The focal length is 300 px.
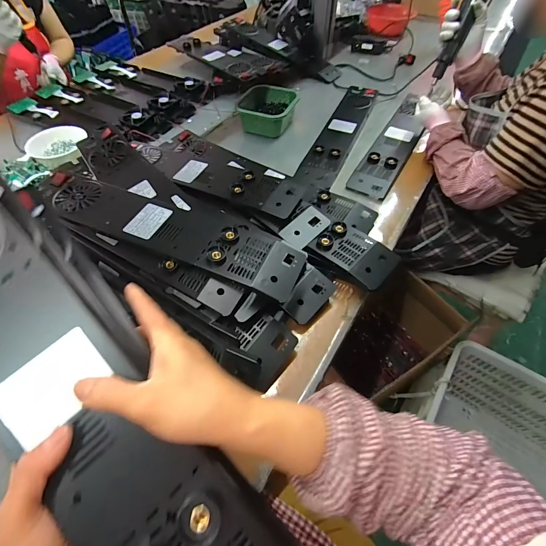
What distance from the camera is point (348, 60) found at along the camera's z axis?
1281 millimetres

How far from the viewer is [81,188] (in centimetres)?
54.3

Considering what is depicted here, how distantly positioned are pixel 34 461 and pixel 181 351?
0.368ft

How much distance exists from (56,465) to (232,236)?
34.1cm

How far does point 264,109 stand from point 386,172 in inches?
17.49

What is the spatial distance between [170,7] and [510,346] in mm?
2469

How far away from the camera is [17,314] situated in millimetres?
238

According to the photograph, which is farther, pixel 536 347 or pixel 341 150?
pixel 536 347

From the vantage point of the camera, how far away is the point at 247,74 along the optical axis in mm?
996

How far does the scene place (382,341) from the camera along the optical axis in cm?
111.9

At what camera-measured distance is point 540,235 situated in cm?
78.5

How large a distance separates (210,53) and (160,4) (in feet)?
3.530

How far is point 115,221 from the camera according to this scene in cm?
50.6

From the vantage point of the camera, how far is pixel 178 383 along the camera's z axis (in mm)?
215

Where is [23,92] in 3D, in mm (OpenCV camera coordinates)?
(-862, -623, 1046)

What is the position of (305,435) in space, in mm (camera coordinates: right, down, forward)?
(25, 126, 235)

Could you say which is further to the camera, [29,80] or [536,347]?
[536,347]

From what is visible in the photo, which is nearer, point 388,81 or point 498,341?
point 388,81

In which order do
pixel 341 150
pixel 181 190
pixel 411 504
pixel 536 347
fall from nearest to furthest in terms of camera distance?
pixel 411 504, pixel 181 190, pixel 341 150, pixel 536 347

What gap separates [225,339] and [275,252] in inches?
5.92

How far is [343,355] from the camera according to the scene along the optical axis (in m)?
1.035

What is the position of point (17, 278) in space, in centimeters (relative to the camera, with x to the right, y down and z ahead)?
(-20.4, 0.4, 24.1)

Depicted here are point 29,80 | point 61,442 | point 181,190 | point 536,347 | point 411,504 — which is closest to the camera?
point 61,442
